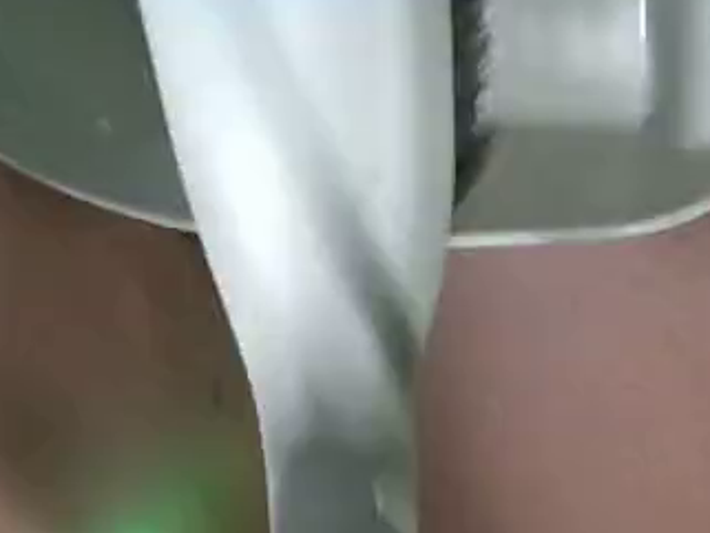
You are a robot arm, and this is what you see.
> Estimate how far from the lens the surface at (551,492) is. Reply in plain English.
Its depth is about 26.1 cm.
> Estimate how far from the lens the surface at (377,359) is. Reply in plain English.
Its depth is about 11.6 cm.
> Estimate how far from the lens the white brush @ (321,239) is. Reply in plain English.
Its depth is about 11.1 cm.
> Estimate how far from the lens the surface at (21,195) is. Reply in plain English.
Its depth is about 28.3 cm.
